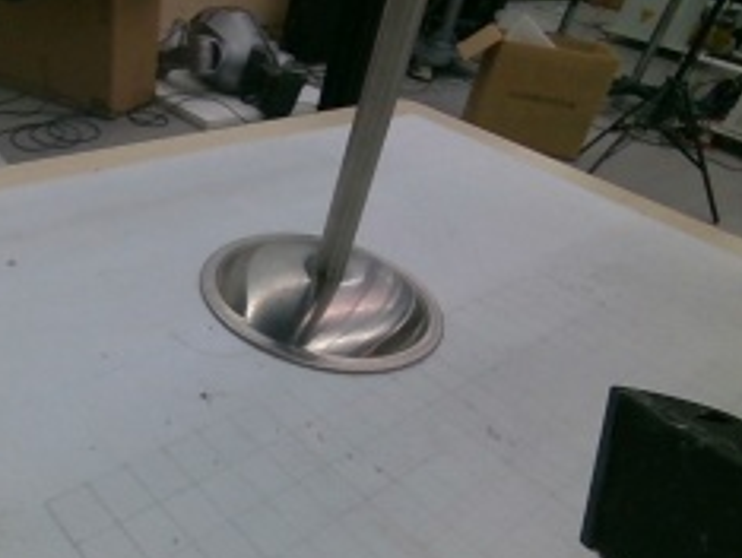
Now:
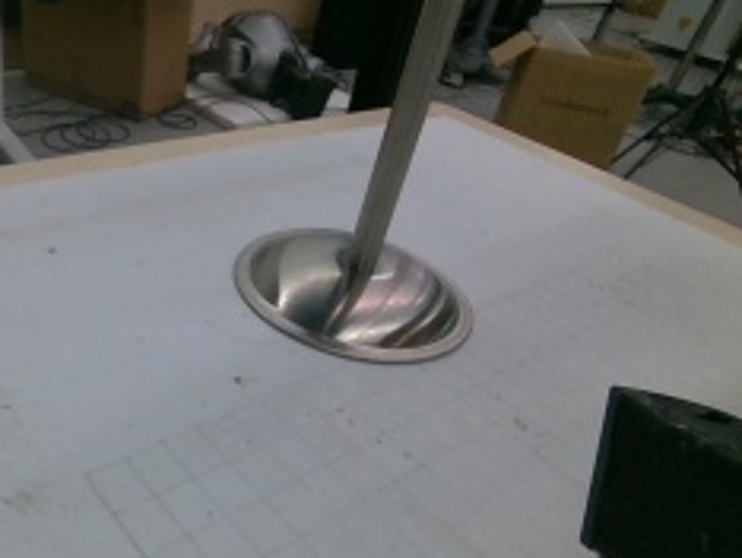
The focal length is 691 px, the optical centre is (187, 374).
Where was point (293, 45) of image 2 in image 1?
[262, 41]
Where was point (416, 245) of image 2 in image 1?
[386, 248]
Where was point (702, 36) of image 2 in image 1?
[663, 27]
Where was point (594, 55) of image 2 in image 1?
[559, 48]
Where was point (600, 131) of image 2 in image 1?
[567, 124]
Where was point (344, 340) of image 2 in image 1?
[312, 350]
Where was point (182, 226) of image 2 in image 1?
[146, 234]
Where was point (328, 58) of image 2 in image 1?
[298, 54]
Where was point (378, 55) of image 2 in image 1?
[347, 50]
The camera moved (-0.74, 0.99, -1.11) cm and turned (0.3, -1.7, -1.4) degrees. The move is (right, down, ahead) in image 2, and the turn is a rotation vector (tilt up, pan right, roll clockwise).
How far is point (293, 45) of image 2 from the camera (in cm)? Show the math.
Match in image 1: (262, 41)
Lens distortion: small
Corrected for the turn = (262, 41) rotated by (-0.3, 1.7, 1.4) degrees = (291, 46)
Disparity in x = 291 − 293 = -2 px, too small to triangulate
Depth by eye ≈ 254.6 cm
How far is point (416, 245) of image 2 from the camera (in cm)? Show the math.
Match in image 1: (386, 248)
Lens distortion: small
Corrected for the turn = (386, 248) rotated by (-0.3, 1.7, 1.4) degrees = (411, 256)
Disparity in y = 256 − 245 = 11 px
Pixels from centre = 256 − 374 = -118 px
Depth = (focal length × move down − pixels from centre × move ahead) ÷ disparity = (691 × 0.99 − (-118) × (-1.11)) ÷ 11 = (684.09 − 130.98) ÷ 11 = 553.11 ÷ 11 = 50.3 cm
